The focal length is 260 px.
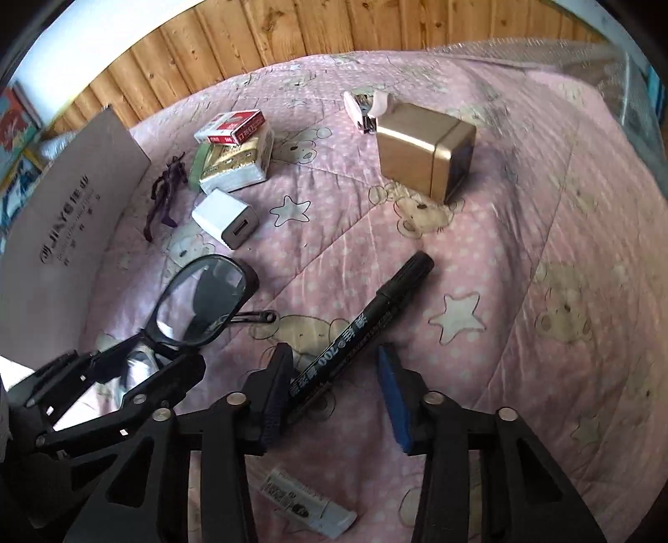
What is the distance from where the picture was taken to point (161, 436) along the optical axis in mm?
53

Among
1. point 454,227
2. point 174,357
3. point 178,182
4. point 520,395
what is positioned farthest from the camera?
point 178,182

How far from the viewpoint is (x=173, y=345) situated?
119 mm

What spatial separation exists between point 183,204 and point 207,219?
0.246 ft

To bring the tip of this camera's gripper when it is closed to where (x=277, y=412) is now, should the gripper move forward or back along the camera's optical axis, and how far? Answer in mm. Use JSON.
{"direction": "back", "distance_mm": 45}

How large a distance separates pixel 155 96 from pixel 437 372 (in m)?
0.72

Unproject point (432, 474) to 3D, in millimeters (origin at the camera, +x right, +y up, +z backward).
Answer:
(24, -47, -47)

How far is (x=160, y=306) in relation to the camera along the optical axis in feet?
0.51

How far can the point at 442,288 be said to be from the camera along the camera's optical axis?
0.13 metres

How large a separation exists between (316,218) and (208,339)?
10.1cm

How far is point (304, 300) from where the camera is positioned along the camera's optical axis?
14.1cm

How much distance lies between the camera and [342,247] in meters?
0.15

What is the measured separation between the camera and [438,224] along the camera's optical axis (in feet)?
0.49

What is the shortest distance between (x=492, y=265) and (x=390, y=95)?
195 millimetres

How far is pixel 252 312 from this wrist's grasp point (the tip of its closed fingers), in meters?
0.05

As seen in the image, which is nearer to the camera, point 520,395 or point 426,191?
point 520,395

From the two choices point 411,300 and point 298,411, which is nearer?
point 298,411

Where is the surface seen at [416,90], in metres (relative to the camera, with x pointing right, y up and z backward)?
(0.100, 0.236, -0.236)

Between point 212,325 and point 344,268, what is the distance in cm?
8.3

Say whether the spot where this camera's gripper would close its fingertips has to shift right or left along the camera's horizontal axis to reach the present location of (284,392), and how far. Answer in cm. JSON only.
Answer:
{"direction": "left", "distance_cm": 2.2}

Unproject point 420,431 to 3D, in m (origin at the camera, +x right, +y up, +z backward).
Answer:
(0.026, -0.045, -0.065)

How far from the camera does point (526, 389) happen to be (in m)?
0.10

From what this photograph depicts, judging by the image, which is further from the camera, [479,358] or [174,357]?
[174,357]

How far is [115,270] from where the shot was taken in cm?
18.7

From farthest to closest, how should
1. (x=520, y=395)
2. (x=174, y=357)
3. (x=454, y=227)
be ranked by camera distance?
(x=454, y=227) → (x=174, y=357) → (x=520, y=395)

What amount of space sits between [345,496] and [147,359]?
0.13 meters

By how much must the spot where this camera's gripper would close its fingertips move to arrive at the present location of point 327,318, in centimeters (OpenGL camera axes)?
(-0.4, 1.8, -0.5)
